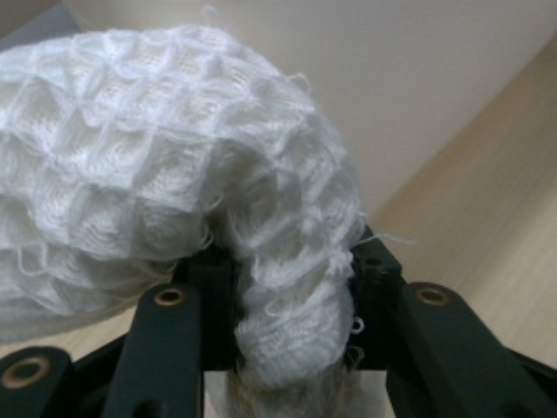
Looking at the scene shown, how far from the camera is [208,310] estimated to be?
76mm

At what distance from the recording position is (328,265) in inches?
3.00

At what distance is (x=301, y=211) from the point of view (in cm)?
7.4

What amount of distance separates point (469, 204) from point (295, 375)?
0.174 m

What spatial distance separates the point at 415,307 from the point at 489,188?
0.172 m

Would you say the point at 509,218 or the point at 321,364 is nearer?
the point at 321,364

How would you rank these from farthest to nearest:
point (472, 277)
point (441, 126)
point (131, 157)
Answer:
point (441, 126) > point (472, 277) > point (131, 157)

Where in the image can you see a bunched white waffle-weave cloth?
(114, 201)

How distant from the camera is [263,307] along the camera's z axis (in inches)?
2.93

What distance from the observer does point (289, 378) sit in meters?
0.072

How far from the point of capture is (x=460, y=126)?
0.242 metres

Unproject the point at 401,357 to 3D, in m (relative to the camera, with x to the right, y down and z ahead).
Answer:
(0.023, 0.029, 0.075)

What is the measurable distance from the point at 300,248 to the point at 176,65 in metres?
0.044

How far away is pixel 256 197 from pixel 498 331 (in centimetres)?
15.4

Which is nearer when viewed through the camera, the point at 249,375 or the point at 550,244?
the point at 249,375

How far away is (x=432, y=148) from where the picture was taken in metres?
0.236

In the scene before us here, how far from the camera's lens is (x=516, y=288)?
0.183 m

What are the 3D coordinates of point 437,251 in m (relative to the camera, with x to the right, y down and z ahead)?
(0.080, 0.022, 0.199)
